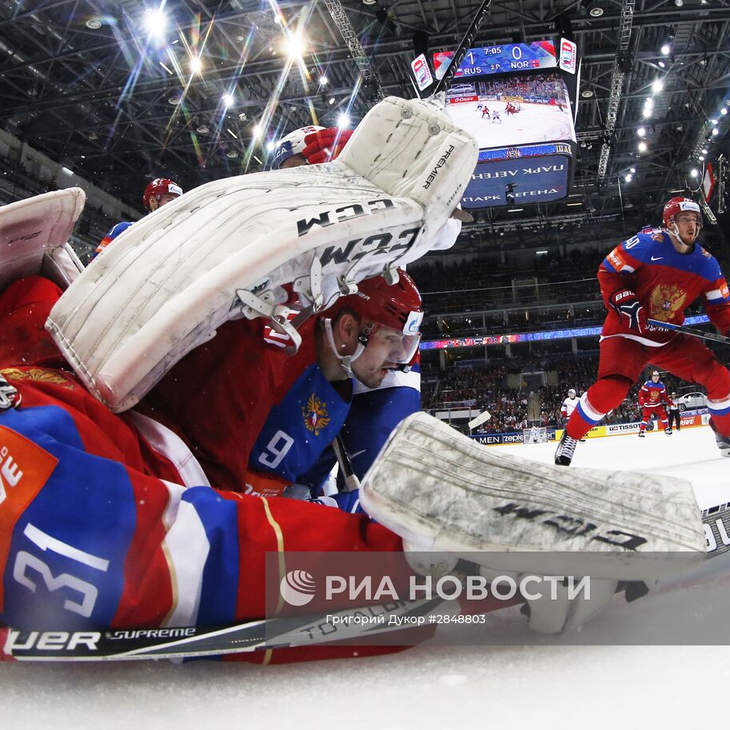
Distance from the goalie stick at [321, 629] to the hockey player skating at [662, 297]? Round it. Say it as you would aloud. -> Three hundred eighty-four centimetres
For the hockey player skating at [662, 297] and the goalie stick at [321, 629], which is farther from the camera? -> The hockey player skating
